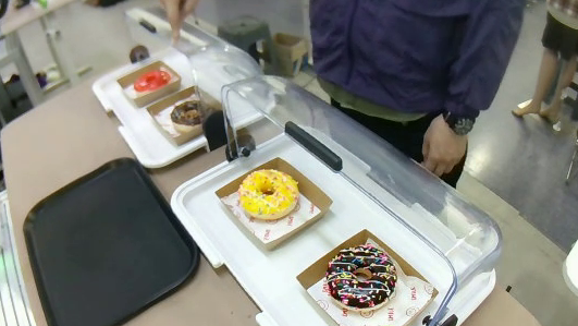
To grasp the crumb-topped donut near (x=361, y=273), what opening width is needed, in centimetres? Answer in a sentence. From the image, the width of the crumb-topped donut near (x=361, y=273) is estimated at 9.1 cm.
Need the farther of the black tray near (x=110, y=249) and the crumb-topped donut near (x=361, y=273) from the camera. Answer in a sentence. Comparing the crumb-topped donut near (x=361, y=273) and the black tray near (x=110, y=249), the more distant object is the black tray.
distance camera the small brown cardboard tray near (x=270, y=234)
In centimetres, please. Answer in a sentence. Measured from the camera, the small brown cardboard tray near (x=270, y=234) is 58.5 cm away.
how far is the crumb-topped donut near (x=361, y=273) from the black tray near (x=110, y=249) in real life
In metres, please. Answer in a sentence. The crumb-topped donut near (x=361, y=273) lies at a distance from the black tray near (x=110, y=249) of about 0.399 m.
